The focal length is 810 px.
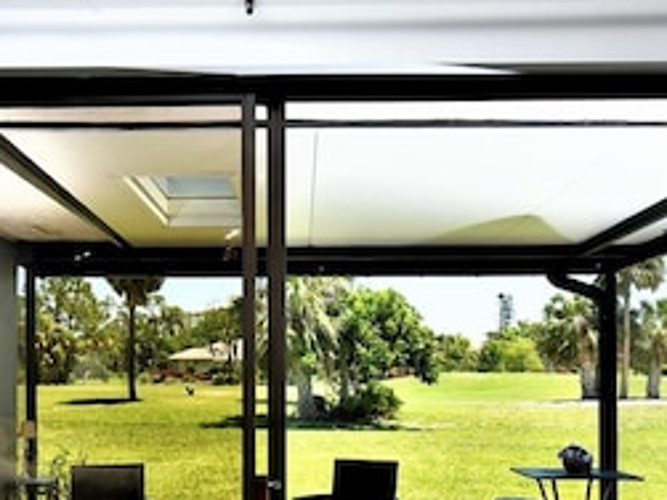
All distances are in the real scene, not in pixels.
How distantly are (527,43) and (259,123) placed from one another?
679 mm

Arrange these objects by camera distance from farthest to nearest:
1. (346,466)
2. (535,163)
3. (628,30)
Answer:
(346,466) → (535,163) → (628,30)

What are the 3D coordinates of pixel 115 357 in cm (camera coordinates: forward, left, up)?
(206, 56, -28)

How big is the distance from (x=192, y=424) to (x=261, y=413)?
18cm

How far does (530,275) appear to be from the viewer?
21.6 feet

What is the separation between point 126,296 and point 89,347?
0.53 ft

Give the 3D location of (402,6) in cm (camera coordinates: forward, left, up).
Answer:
(200, -17, 56)

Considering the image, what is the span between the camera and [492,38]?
1988 mm

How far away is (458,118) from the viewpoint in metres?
3.45

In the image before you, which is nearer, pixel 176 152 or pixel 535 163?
pixel 176 152

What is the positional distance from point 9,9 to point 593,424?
224 inches

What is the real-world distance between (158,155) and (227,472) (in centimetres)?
83

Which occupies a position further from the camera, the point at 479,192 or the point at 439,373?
the point at 439,373

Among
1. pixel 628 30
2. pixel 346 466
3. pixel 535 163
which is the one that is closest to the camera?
pixel 628 30

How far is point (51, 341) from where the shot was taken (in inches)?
81.1

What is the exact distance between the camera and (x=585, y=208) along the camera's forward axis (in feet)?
17.0

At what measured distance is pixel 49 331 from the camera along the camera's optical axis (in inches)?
81.2

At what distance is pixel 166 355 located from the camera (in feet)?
6.73

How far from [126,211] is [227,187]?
27cm

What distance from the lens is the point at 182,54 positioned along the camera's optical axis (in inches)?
78.9

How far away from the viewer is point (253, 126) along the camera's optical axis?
206cm

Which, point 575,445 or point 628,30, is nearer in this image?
point 628,30

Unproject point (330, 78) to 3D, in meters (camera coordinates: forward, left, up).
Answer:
(2.06, 0.00, 0.41)
